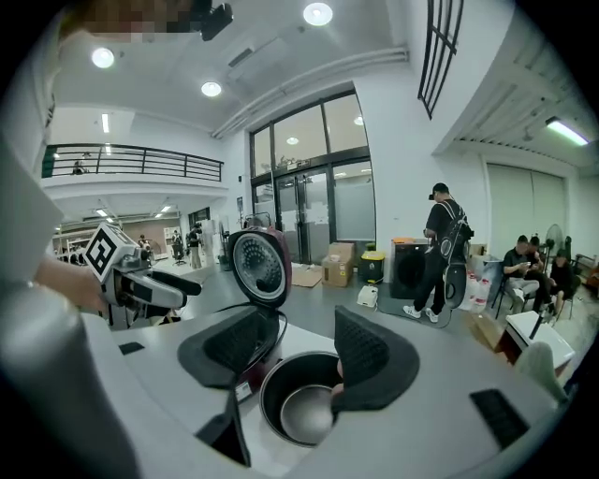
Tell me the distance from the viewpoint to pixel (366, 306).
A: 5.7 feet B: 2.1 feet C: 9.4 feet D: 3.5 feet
A
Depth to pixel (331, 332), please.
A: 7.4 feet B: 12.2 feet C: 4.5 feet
C
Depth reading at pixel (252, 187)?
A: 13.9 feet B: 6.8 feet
A
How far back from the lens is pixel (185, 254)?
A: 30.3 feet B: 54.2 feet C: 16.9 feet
C
